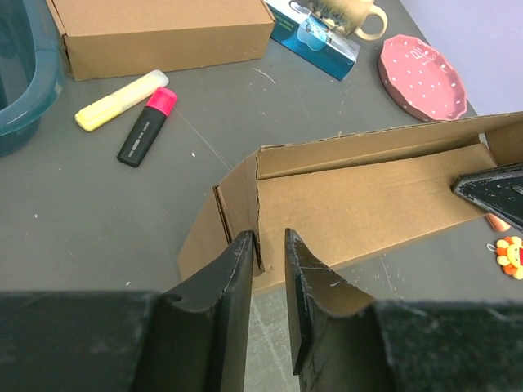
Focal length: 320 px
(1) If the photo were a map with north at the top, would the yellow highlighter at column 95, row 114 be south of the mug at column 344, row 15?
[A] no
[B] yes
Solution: B
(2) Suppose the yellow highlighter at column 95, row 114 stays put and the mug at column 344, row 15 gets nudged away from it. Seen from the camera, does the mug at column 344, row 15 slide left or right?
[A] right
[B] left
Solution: A
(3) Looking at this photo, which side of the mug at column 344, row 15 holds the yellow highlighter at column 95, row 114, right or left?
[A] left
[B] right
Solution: A
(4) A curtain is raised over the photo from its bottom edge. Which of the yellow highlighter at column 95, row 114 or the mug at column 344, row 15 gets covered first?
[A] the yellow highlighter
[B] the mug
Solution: A
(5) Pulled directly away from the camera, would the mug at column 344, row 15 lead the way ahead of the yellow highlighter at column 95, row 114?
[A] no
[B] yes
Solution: B
